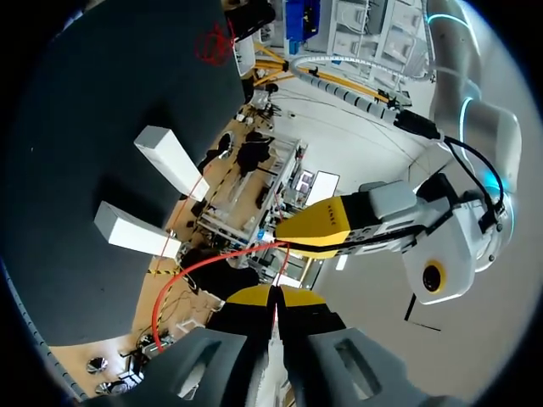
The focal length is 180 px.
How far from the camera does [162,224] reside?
54.2cm

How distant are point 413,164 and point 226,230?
3.11 meters

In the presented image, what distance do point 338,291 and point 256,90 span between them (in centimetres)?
424.6

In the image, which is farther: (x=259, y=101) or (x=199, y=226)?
(x=199, y=226)

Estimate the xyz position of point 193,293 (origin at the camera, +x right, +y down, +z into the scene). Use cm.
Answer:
(-142.3, 148.1, 257.5)

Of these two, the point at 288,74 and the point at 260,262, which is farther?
the point at 260,262

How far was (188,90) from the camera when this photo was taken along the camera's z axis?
411 millimetres

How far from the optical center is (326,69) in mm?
1273

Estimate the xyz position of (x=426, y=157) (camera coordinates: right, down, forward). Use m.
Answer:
(2.284, -0.763, 1.918)

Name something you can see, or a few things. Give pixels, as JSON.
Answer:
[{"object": "red tape", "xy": [198, 264]}]

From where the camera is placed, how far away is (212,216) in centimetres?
221.0

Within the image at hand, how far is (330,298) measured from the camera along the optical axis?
394.2 centimetres

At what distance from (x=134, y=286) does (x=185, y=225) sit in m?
1.52

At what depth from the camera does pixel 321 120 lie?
8.483ft

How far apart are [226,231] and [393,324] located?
229.9 cm

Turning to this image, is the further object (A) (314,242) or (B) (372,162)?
(B) (372,162)

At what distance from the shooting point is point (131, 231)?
306 mm

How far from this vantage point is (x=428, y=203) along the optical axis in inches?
3.63
